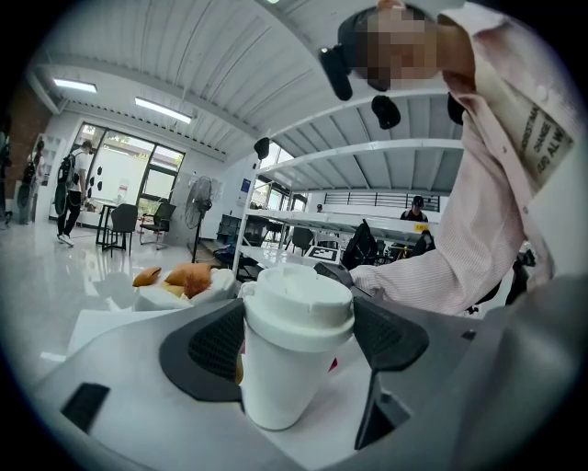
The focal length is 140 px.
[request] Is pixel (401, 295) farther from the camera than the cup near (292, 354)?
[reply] yes
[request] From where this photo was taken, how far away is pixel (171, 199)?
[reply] 2.454 m
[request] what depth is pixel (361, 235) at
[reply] 0.538 m
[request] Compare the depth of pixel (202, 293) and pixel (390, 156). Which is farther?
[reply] pixel (202, 293)
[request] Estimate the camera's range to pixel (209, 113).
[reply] 1.614 m
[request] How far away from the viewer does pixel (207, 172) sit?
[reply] 3.103 m
